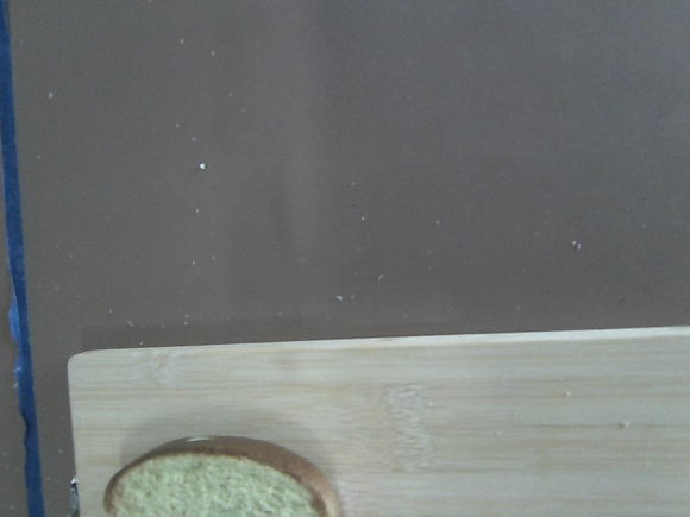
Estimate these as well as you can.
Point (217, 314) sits 0.271 metres from the camera.
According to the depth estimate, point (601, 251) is 0.235 metres from the camera.
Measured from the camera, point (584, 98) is 0.234 metres away.
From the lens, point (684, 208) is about 0.228 metres away.
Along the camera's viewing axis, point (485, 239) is 0.244 metres out.
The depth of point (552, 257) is 0.239 metres.
